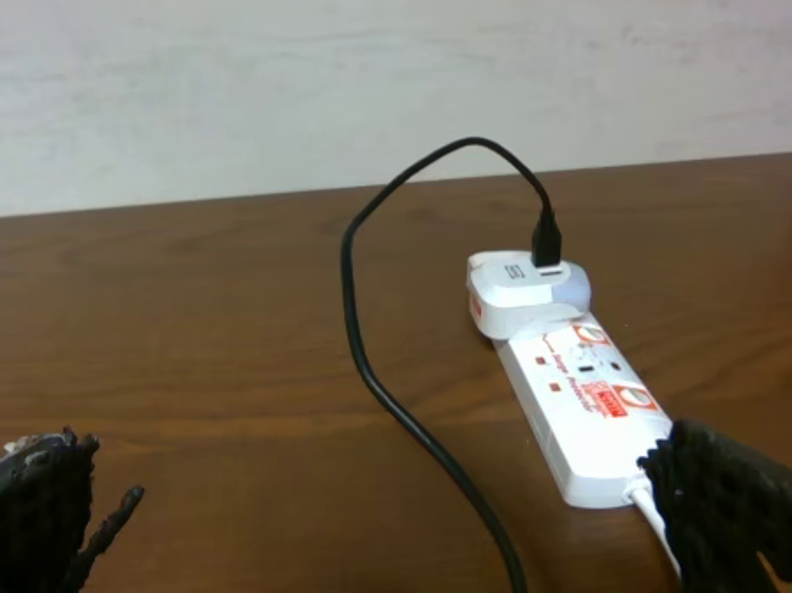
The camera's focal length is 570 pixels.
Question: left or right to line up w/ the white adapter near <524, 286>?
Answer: That's right.

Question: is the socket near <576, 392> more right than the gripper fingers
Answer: Yes.

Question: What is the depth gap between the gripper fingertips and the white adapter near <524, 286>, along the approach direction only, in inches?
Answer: It's 9.3 in.

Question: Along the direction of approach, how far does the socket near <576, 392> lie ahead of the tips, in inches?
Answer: Approx. 7.2 in.

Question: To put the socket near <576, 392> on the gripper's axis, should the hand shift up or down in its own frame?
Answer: Move the gripper down.

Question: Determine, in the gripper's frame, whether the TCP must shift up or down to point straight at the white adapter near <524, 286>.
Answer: It's down in the gripper's frame.

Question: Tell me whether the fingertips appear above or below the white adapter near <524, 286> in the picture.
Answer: The fingertips appear below the white adapter near <524, 286> in the picture.

